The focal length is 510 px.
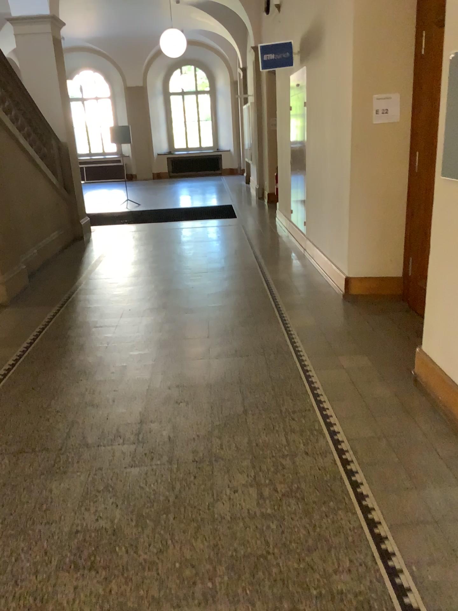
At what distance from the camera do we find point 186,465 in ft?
8.18

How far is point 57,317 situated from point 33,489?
249 cm

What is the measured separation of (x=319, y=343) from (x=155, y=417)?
1.45m

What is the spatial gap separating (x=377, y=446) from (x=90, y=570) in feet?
4.73

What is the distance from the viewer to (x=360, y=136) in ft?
14.1

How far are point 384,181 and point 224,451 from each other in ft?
9.40

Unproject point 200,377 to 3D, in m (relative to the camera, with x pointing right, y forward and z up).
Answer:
(-0.19, 3.40, -0.52)

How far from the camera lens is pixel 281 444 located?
262 cm

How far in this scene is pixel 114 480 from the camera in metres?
2.41

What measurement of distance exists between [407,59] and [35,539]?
415cm

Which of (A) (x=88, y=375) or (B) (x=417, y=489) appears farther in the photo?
(A) (x=88, y=375)

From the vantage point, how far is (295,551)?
194 cm

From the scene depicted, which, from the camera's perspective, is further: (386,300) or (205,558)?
(386,300)

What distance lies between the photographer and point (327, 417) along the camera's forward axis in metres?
2.83

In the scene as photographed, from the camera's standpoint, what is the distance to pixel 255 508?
218 centimetres

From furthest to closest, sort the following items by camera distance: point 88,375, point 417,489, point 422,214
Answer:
point 422,214, point 88,375, point 417,489

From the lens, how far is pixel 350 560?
1885mm

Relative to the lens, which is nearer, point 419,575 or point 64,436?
point 419,575

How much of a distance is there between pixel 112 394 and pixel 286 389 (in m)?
1.11

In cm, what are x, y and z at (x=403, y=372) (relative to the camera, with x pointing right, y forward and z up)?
(113, 329, -48)

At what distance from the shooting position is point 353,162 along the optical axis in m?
4.37

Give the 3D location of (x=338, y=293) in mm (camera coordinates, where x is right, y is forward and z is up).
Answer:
(1051, 4820, 49)

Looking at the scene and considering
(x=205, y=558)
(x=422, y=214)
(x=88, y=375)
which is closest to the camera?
(x=205, y=558)
